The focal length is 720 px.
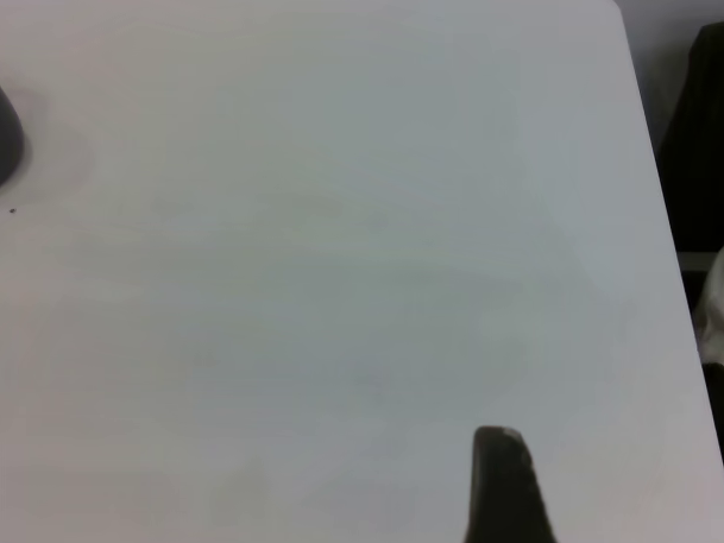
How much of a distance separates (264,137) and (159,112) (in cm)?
9.3

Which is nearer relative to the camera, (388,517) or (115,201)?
(388,517)

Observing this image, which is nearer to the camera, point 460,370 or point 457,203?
point 460,370

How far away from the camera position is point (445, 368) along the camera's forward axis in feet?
1.70

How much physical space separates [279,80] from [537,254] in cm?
27.9

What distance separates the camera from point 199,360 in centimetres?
50.5

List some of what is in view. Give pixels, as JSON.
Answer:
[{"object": "mug", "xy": [4, 137]}]

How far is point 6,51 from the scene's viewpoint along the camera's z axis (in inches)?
25.55

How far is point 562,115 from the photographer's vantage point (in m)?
0.66

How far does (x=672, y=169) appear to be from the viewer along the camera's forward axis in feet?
2.92

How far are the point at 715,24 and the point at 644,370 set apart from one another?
1.468ft

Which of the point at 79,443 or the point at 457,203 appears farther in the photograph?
the point at 457,203

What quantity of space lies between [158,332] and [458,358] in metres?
0.21

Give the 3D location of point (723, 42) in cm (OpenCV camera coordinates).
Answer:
(37.5, -23.8, 75.9)

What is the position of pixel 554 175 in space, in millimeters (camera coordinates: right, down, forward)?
(165, -83, 622)

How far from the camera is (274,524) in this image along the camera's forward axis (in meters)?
0.45

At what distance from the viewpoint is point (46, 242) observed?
54.7 cm

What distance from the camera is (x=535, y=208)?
60.1cm
